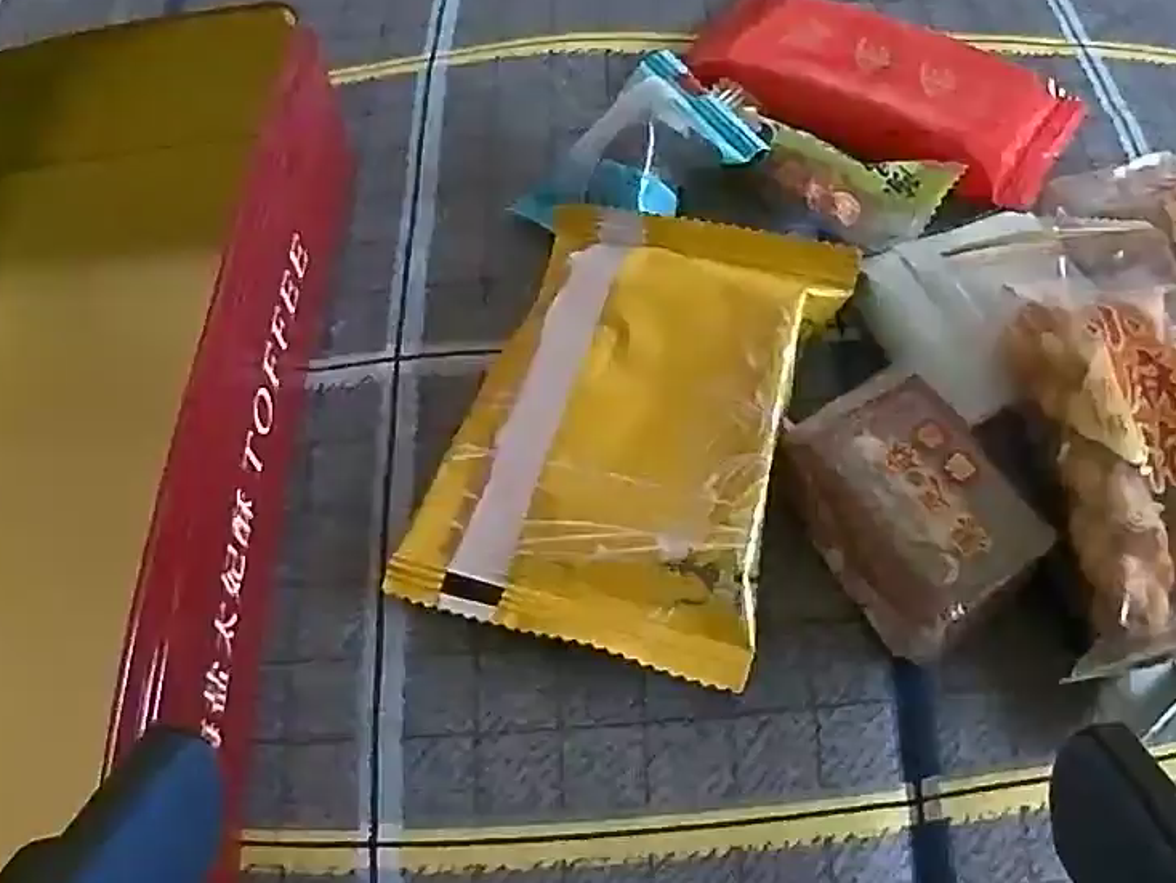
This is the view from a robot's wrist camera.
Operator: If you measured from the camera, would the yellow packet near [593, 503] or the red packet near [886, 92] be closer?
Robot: yellow packet
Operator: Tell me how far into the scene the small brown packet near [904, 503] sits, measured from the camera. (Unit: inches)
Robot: 7.1
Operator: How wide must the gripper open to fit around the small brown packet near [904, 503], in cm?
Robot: 5.0
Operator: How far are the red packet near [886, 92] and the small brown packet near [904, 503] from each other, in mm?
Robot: 124
